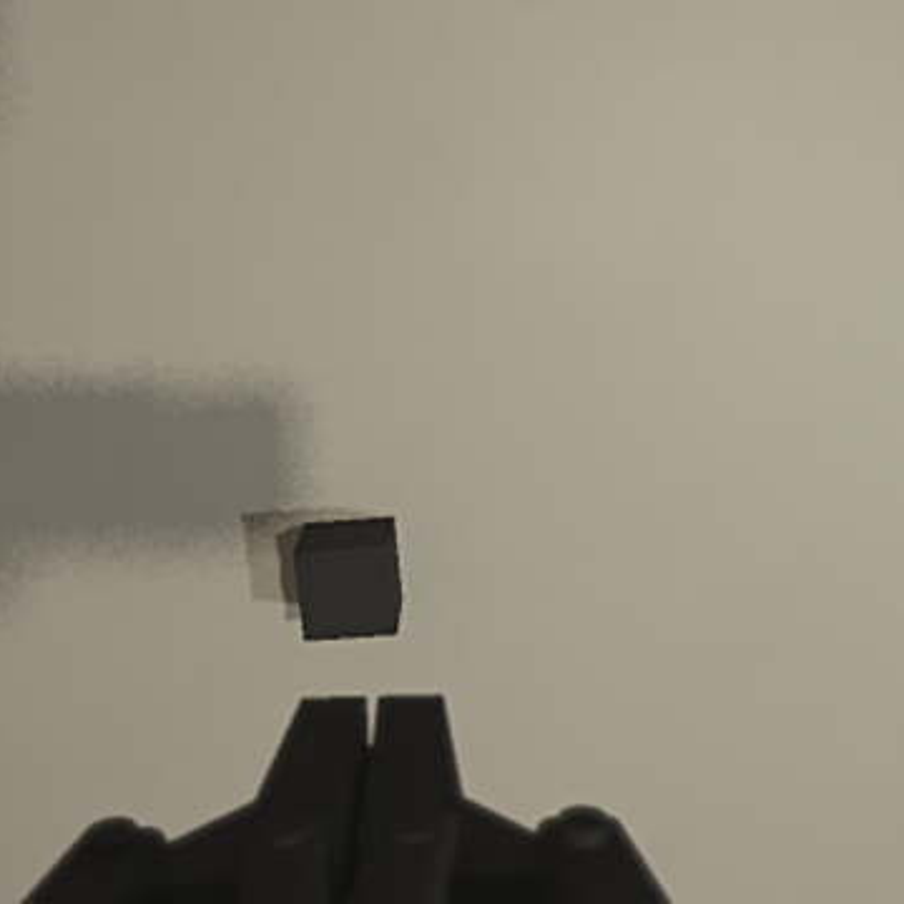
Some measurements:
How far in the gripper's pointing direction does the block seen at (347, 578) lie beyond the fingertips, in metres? 0.250 m.
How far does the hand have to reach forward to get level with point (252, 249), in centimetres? 28.0 cm.
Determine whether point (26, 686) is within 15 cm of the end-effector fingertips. No.
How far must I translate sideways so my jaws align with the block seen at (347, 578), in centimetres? Left by 2.5 cm.
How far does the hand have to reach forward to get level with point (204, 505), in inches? 11.1 in.
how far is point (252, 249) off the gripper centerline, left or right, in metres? Left by 0.056 m.
